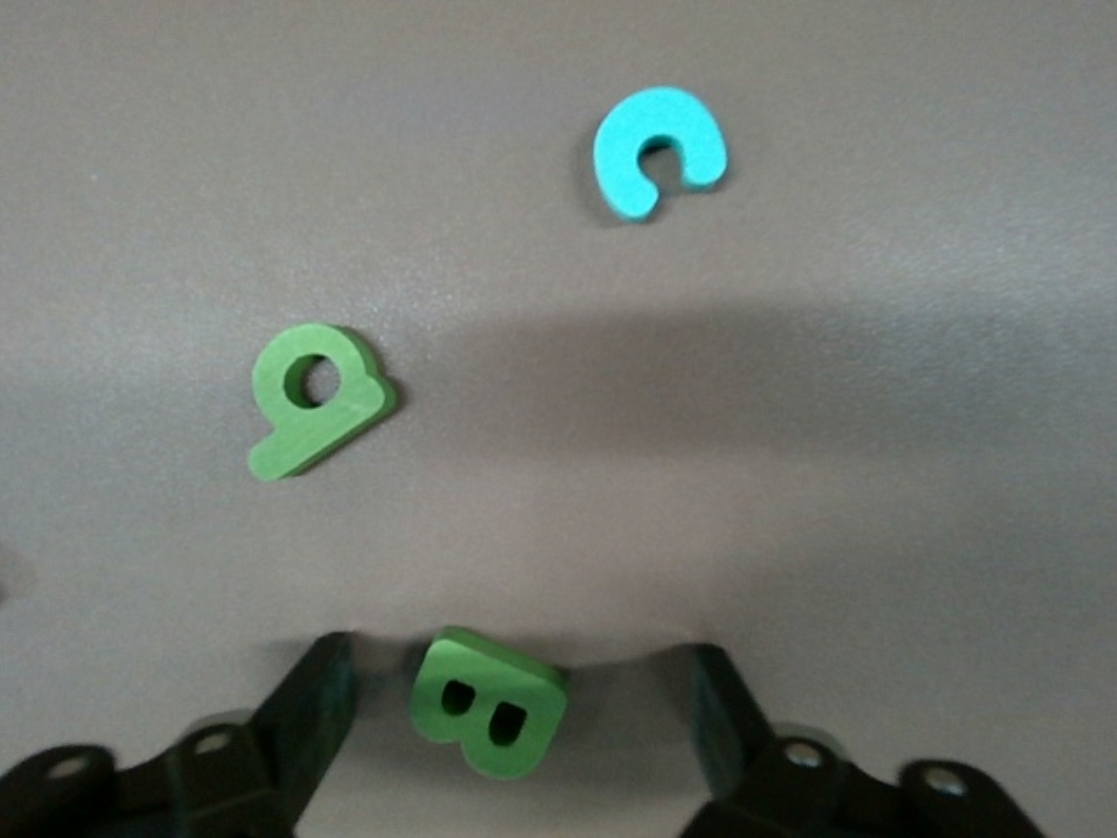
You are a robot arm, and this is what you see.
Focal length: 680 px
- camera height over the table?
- 14 centimetres
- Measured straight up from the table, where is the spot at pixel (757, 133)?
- 0 centimetres
